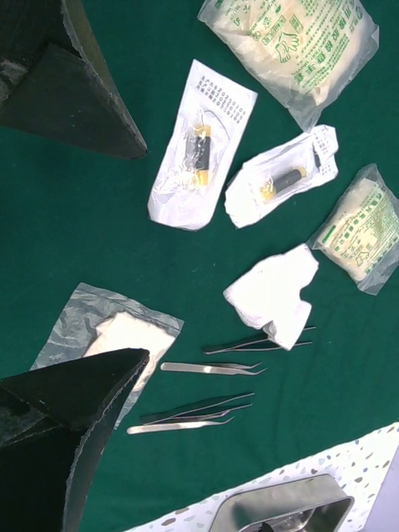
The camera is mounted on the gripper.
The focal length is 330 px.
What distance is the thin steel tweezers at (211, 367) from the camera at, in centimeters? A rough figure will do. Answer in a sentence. Its depth is about 34 centimeters.
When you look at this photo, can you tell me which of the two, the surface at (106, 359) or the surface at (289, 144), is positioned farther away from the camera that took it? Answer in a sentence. The surface at (289, 144) sits farther back.
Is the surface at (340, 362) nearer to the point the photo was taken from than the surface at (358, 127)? No.
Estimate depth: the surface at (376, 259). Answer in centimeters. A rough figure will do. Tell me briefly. Approximately 34 centimeters.
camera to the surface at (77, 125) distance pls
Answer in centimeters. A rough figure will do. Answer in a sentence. The depth is 11 centimeters.
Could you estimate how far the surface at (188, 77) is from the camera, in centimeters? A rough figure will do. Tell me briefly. Maybe 22 centimeters.
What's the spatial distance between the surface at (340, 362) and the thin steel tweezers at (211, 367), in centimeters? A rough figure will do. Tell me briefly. Approximately 19 centimeters.
